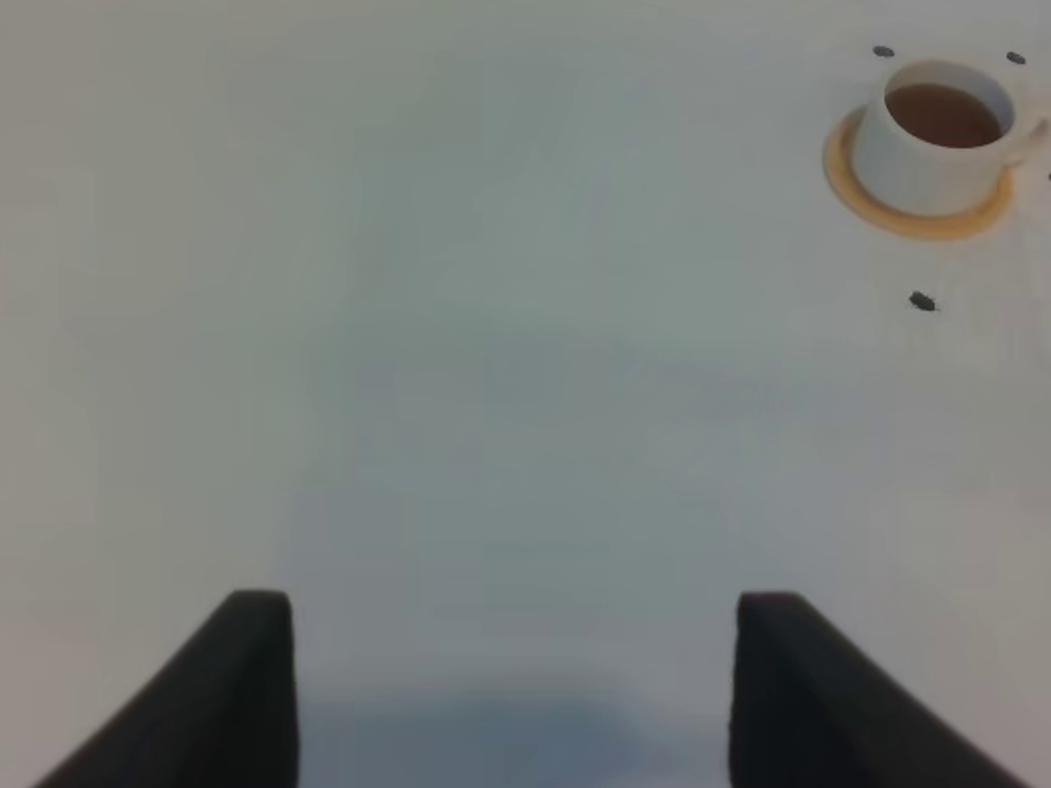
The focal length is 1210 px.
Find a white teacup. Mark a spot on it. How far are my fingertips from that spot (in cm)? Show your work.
Where the fingertips would meet: pixel (527, 632), depth ≈ 12.4 cm
White teacup: pixel (921, 177), depth ≈ 43.2 cm
Forward = object depth - fingertip depth = 43.2 - 12.4 = 30.8 cm
Right of the fingertips ≈ 14.7 cm
Down from the fingertips ≈ -8.6 cm
Distance = sqrt(forward^2 + right^2 + down^2) = sqrt(30.8^2 + 14.7^2 + (-8.6)^2) = 35.2 cm
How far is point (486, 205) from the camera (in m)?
0.448
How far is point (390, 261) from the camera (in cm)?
43.0
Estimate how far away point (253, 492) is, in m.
0.370
